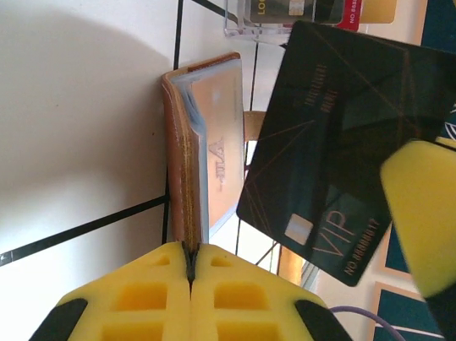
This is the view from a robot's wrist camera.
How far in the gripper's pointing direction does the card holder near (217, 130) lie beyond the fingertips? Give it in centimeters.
9.3
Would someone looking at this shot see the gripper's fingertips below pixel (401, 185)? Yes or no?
yes
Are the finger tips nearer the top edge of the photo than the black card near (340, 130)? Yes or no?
no
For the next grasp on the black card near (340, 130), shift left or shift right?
right
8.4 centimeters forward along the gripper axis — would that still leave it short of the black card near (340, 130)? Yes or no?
no
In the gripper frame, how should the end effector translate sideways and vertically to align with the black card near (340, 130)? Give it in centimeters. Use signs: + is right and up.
5.1, 2.5
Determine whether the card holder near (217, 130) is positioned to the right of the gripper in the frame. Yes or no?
yes
